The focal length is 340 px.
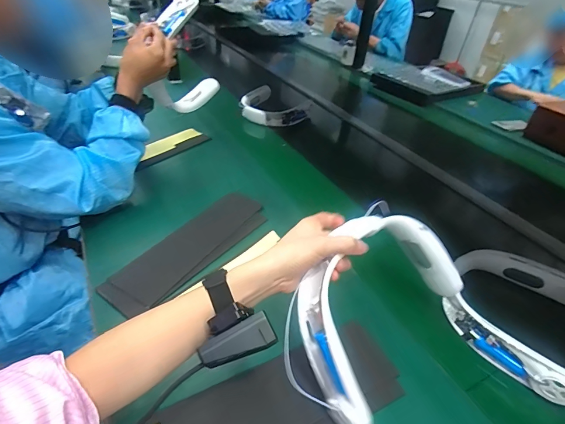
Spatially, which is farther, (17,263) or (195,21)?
(195,21)

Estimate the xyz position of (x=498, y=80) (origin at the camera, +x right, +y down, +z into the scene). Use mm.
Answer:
(842, -510, 1307)

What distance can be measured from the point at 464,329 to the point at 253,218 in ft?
1.23

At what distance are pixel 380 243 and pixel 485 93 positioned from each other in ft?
3.96

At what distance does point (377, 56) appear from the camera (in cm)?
170.9

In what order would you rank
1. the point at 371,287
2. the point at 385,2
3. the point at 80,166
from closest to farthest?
the point at 371,287 < the point at 80,166 < the point at 385,2

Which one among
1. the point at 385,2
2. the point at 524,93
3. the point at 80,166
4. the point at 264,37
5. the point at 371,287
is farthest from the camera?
the point at 264,37

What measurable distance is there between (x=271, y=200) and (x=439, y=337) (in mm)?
386

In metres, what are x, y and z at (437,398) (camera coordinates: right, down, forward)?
(0.184, 0.222, 0.392)

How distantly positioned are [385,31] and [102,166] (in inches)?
67.05

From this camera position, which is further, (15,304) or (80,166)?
(15,304)

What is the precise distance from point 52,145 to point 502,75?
150.3cm

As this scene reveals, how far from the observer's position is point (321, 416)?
36.2 centimetres

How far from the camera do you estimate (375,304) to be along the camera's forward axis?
45.5cm

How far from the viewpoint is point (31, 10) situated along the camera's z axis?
705 millimetres

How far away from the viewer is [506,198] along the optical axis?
1340mm

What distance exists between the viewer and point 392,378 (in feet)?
1.31

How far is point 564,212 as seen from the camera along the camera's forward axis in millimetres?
1193

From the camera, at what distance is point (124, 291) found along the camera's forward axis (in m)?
0.47

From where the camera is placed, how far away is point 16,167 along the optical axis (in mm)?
492

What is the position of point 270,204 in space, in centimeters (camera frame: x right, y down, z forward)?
(-2.3, -1.6, 67.4)

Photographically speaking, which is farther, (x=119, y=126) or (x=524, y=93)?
(x=524, y=93)

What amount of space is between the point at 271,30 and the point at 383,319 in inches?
72.02
